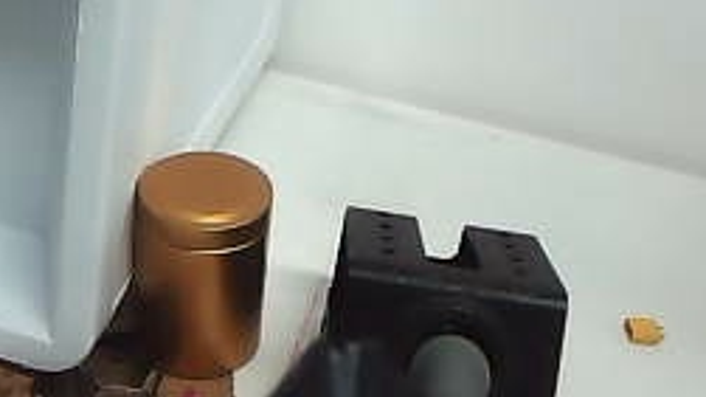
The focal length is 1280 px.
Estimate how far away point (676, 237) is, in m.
0.567
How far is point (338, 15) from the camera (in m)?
0.633
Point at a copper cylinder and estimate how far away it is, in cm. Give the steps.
Position in the image: (201, 201)
Opposite edges: (186, 375), (207, 154)
Span in the image = √((207 - 186)² + (375 - 154)²) = 222 px
Actual span ≈ 7.6 cm
Distance from the camera = focal length × actual span / span in the image = 1280 × 7.6 / 222 = 43.8 cm
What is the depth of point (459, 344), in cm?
37.1
